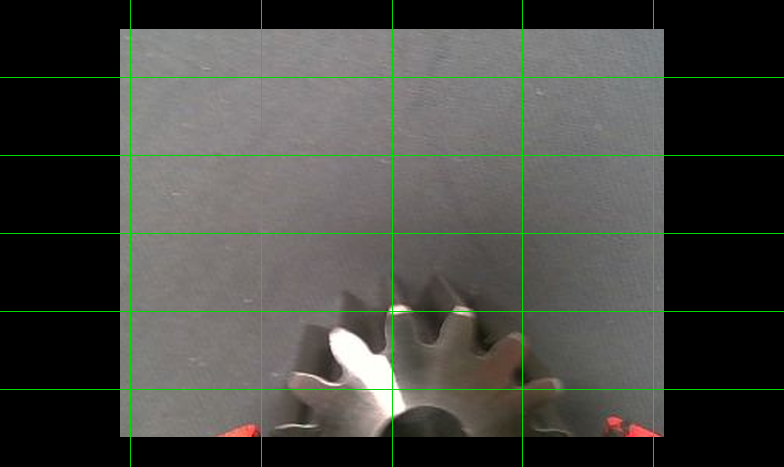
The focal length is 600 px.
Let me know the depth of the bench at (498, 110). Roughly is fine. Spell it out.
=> twelve centimetres
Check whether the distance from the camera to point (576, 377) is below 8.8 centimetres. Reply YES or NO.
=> NO
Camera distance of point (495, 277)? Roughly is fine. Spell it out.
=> twelve centimetres
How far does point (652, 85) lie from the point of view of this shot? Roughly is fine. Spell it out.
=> twelve centimetres
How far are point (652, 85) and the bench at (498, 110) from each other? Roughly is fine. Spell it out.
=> three centimetres
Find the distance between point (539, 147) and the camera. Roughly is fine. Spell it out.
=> twelve centimetres
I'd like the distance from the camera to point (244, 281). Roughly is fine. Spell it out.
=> twelve centimetres
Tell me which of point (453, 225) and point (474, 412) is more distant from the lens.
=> point (453, 225)
